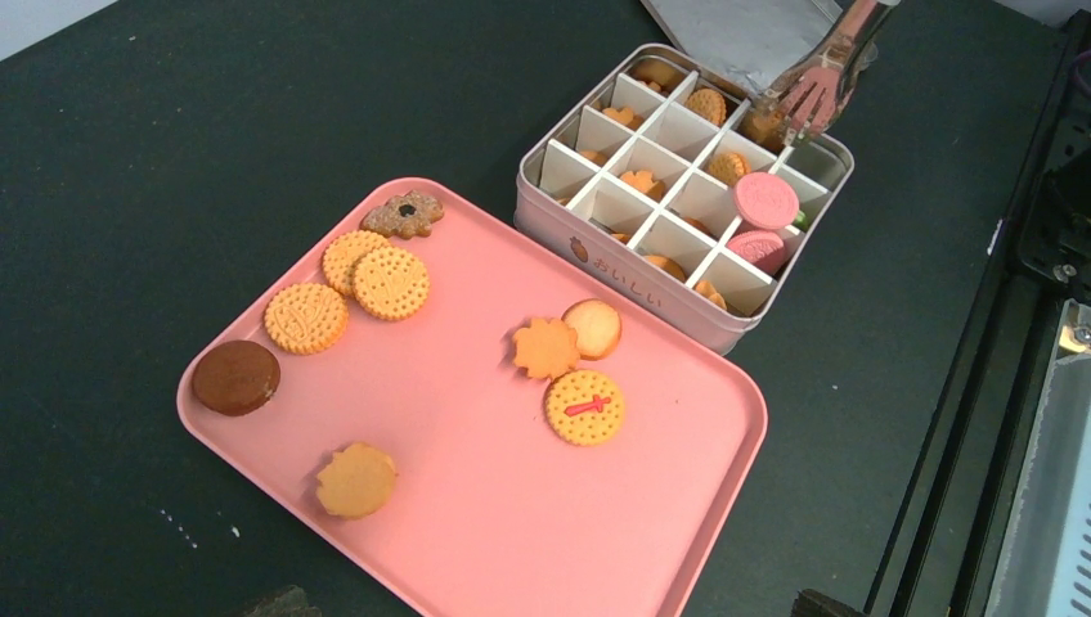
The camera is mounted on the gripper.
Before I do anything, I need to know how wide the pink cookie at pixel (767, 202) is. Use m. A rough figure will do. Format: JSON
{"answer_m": 0.04}
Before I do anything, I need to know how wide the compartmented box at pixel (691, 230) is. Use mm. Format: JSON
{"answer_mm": 184}
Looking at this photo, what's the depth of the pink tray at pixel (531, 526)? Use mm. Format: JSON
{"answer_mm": 312}
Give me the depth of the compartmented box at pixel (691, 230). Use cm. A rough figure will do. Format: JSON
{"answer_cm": 36}
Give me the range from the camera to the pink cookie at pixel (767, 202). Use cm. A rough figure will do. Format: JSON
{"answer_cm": 37}
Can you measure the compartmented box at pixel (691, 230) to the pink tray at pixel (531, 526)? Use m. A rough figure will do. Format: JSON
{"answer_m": 0.20}
